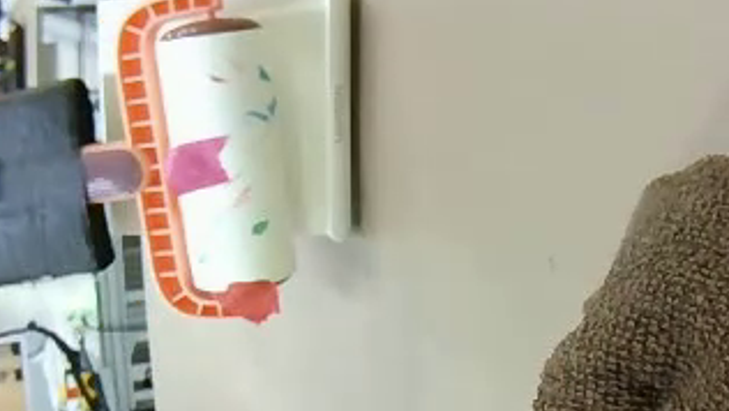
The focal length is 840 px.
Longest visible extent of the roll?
~3.9 inches
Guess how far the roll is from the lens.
~12.0 inches
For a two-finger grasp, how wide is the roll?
~1.9 inches
